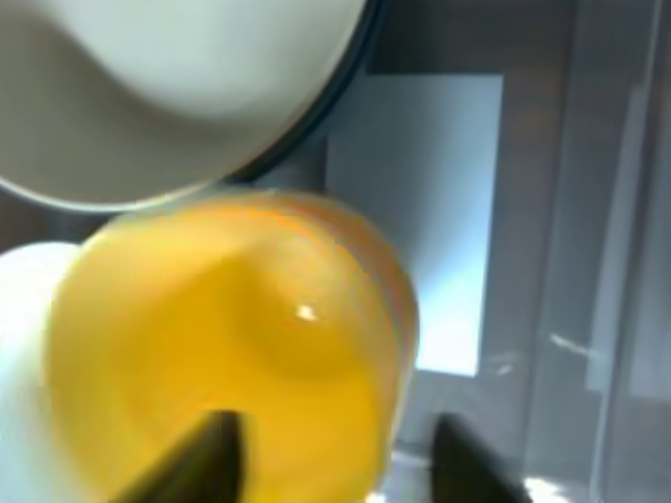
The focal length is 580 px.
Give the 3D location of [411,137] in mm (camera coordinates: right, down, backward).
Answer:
(32, -48, -244)

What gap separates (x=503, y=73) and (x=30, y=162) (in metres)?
0.181

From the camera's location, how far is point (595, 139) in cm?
22.8

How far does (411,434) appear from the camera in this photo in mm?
252

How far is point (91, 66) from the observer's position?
233 millimetres

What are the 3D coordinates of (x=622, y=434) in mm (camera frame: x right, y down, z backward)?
(116, 74, -232)

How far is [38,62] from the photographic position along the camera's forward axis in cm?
21.9

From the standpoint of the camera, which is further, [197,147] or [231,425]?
[197,147]

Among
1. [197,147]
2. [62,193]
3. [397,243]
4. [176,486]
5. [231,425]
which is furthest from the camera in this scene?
[397,243]

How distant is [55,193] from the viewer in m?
0.182

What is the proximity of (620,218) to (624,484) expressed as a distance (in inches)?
4.24

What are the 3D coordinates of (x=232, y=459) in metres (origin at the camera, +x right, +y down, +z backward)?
(-0.016, 0.032, -0.088)

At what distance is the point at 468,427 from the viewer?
0.808 ft

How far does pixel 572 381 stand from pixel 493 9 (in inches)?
6.11

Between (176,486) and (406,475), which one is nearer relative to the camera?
(176,486)

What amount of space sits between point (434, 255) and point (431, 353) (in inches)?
1.65

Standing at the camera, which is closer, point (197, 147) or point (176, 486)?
point (176, 486)

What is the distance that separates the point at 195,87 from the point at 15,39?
69 millimetres

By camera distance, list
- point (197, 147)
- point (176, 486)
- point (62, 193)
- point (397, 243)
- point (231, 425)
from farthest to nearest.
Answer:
point (397, 243)
point (197, 147)
point (62, 193)
point (231, 425)
point (176, 486)

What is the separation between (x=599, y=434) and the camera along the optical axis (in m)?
0.234

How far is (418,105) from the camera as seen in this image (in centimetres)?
24.2

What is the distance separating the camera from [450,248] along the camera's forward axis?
0.243m

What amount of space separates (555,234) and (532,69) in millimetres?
67
